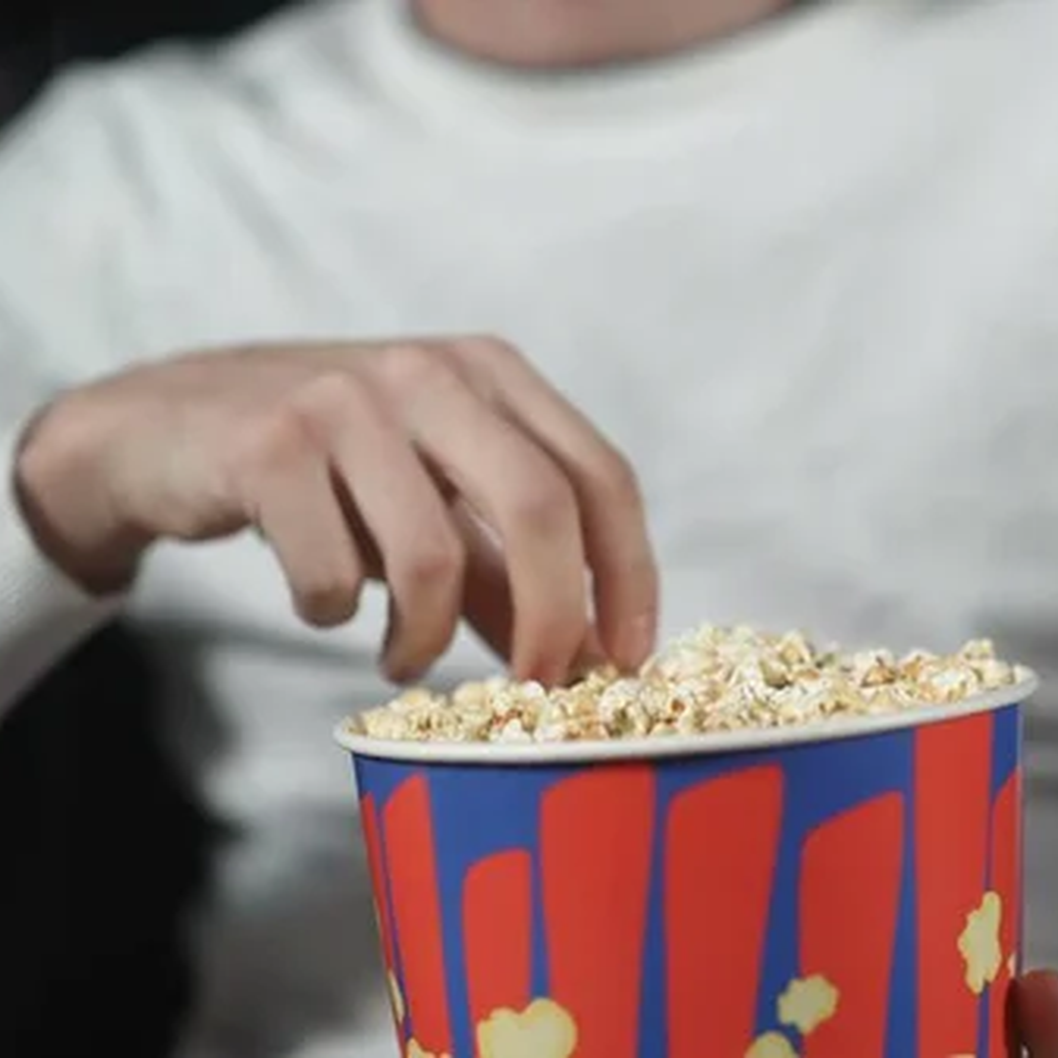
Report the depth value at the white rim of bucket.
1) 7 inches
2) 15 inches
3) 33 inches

3) 33 inches

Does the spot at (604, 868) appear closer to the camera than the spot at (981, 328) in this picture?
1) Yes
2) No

1) Yes

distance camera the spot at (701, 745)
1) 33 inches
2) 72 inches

1) 33 inches

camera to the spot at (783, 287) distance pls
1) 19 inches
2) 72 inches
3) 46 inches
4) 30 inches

3) 46 inches

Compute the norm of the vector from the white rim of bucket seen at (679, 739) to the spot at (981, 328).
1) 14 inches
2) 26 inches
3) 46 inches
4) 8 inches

1) 14 inches

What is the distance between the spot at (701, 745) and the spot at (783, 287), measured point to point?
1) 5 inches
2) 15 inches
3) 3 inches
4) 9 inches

2) 15 inches

